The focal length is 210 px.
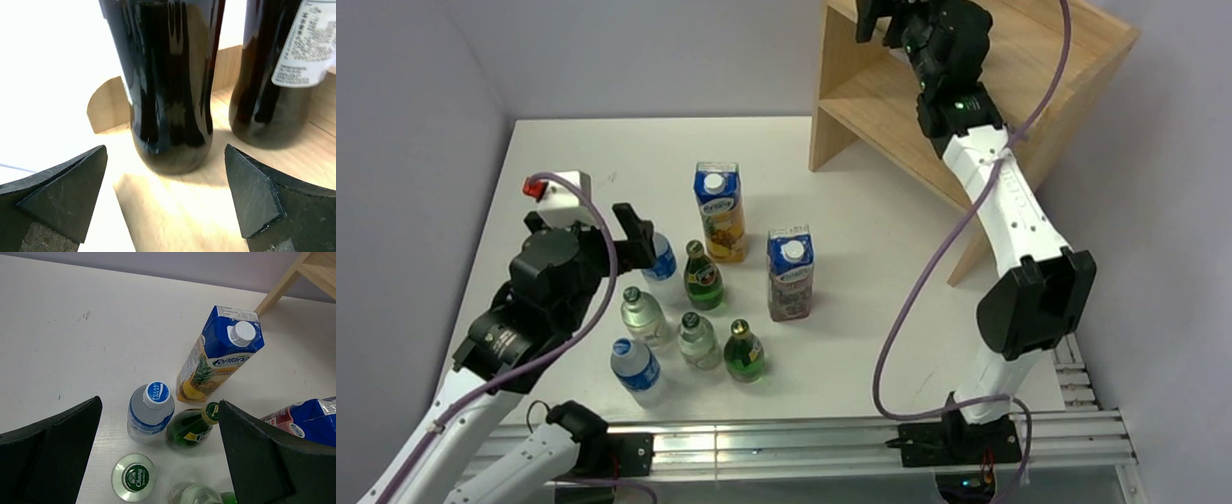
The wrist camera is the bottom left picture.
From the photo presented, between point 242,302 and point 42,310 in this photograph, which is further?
point 242,302

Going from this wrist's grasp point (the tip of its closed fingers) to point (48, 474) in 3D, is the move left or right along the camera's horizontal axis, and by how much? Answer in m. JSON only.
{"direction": "left", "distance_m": 0.044}

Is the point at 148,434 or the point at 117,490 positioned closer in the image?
the point at 117,490

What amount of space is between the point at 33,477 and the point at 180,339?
0.48 metres

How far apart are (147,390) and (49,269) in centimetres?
52.1

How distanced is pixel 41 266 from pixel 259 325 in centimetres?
57.3

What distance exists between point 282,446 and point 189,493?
0.26 metres

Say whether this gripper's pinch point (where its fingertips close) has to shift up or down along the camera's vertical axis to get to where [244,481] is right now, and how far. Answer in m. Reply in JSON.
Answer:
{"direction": "down", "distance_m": 0.032}

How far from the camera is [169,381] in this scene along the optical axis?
47.4cm

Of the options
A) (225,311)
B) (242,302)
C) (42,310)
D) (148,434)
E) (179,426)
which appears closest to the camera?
(225,311)

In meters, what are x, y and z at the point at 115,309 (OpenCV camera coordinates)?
(-0.133, -0.181, 0.530)

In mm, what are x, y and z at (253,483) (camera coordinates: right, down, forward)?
(37, 45, 88)

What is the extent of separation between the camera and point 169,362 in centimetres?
49.6

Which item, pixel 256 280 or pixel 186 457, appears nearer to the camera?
pixel 186 457

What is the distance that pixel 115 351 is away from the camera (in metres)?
0.48

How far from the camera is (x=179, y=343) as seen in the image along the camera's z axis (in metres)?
0.53

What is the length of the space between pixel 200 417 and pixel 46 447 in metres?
0.23

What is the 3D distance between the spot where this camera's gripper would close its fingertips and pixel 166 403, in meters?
0.10

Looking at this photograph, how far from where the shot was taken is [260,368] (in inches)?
21.45

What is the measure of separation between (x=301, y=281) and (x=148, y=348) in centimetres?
55.3

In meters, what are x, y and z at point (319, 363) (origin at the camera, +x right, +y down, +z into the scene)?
(0.447, -0.046, 0.597)

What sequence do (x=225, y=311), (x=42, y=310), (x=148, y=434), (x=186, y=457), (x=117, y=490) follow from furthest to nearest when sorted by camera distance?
(x=42, y=310), (x=186, y=457), (x=148, y=434), (x=225, y=311), (x=117, y=490)

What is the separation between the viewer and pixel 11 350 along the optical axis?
16.95 inches

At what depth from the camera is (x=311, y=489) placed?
0.186 feet

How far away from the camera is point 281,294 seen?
0.53 metres

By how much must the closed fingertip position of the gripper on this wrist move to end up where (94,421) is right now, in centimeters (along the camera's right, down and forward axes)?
(-4.3, 1.1, -1.1)

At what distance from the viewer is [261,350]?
57.3 centimetres
